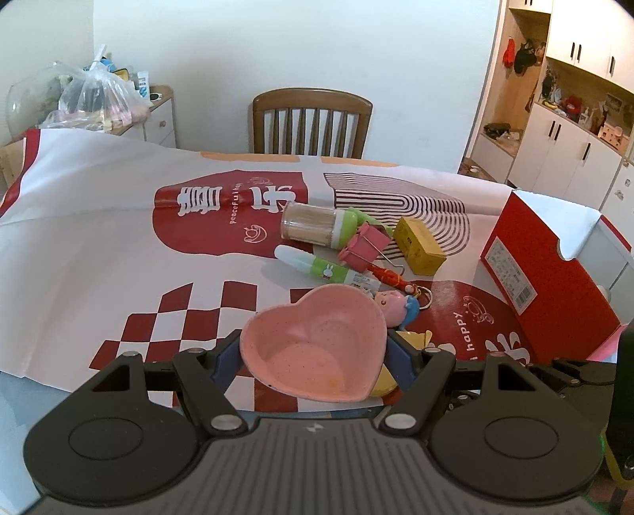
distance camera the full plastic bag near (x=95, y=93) I'd estimate 0.496 meters.
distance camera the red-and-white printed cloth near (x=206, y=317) I'd estimate 0.246 meters.
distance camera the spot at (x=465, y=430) I'd estimate 0.051 meters.
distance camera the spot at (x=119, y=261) I'd estimate 0.290 meters.
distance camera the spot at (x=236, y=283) I'd estimate 0.282 meters.
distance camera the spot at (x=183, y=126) I'd estimate 1.006 meters.
